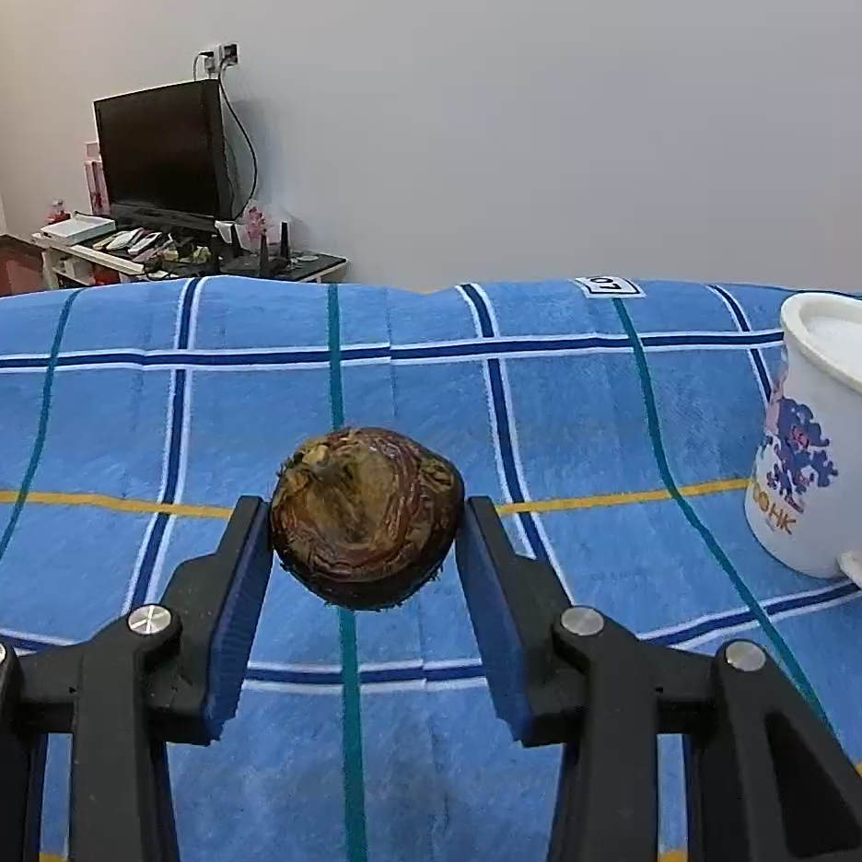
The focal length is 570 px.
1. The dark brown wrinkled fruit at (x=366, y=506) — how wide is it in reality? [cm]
3.8 centimetres
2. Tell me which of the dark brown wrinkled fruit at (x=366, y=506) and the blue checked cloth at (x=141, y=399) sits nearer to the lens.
The dark brown wrinkled fruit
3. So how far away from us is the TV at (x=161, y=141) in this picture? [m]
1.737 metres
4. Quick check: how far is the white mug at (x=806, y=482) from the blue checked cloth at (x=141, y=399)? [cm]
30.9 centimetres
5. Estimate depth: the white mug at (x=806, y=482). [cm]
17.1 centimetres
